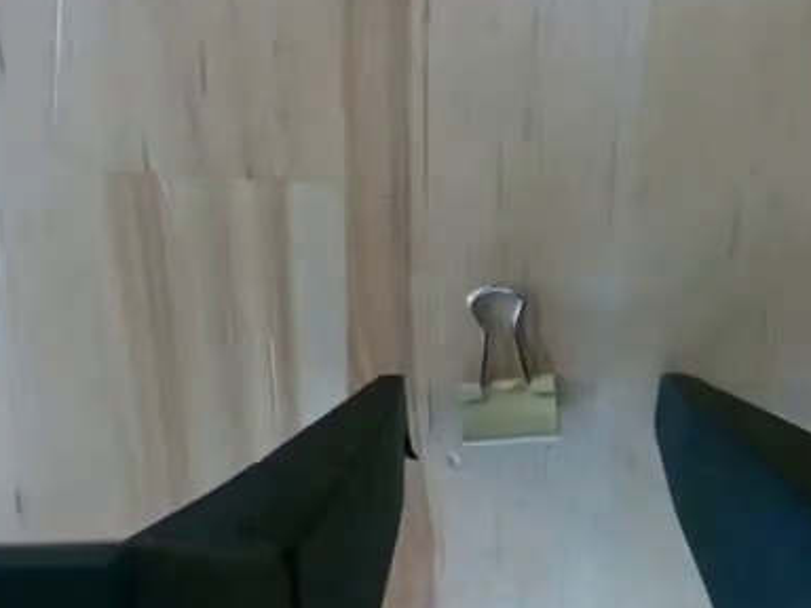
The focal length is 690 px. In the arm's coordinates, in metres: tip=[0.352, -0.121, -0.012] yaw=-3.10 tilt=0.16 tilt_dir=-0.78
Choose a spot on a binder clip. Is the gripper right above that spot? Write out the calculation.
Binder clip: at (510, 404)
Spot straight below the gripper: (547, 399)
Offset right in the image ≈ -0.006 m
Offset up in the image ≈ -0.001 m
Image right, in the arm's axes = (cos(yaw), sin(yaw)) = (cos(-3.10), sin(-3.10)) = (-0.999, -0.042)
Image up, in the arm's axes = (-sin(yaw), cos(yaw)) = (0.042, -0.999)
Move = offset right × image right + offset up × image up = -0.006 × (-0.999, -0.042) + (-0.001) × (0.042, -0.999) = (0.006, 0.001) m
Goal = tip + move = (0.352, -0.121) + (0.006, 0.001) = (0.358, -0.120) m
Distance to move = √(0.006² + 0.001²) = 0.006 m
Lined up (within 0.02 m)? 0.006 < 0.02, so yes
